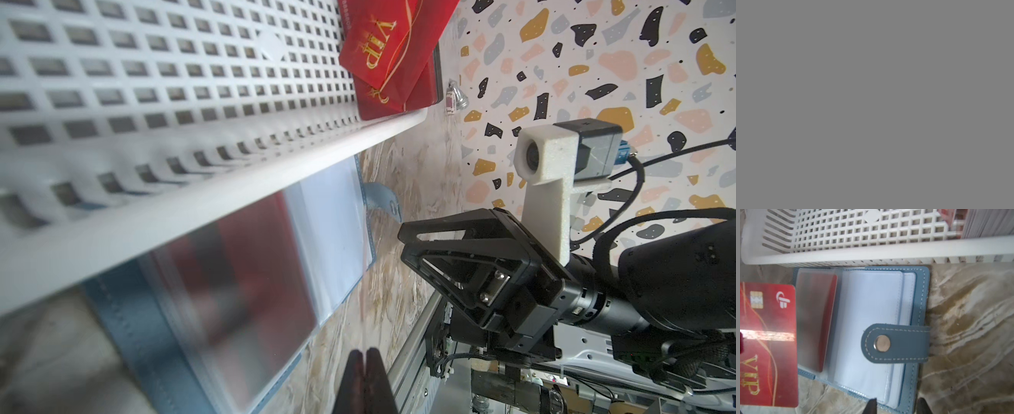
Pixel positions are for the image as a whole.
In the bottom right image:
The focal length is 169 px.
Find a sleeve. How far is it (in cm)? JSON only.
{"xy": [815, 319], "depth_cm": 16.1}
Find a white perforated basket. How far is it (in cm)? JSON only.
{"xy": [894, 252], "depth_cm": 9.3}
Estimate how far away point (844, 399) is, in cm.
14.9
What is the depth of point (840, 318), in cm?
15.1
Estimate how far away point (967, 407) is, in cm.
10.7
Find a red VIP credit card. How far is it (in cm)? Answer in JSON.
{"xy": [760, 345], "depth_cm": 12.3}
